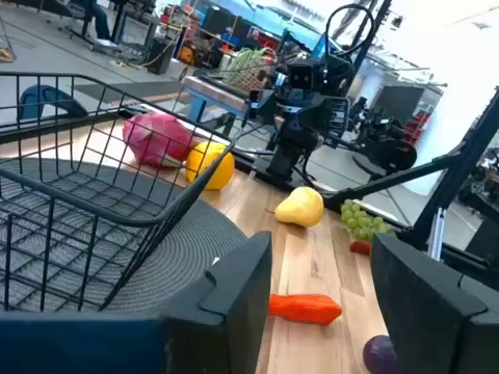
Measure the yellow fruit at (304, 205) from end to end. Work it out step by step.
True size ≈ 7.6 cm
Endpoints: (281, 202), (323, 209)
Apparent size = √((323 - 281)² + (209 - 202)²) = 43 px
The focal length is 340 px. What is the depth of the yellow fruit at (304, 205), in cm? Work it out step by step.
Depth = focal length · true size / apparent size = 340 · 7.6 / 43 = 60.1 cm
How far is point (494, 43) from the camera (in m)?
4.361
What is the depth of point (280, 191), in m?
0.745
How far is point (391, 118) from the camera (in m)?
2.478
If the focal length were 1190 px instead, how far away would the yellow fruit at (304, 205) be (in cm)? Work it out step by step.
Depth = focal length · true size / apparent size = 1190 · 7.6 / 43 = 210.3 cm
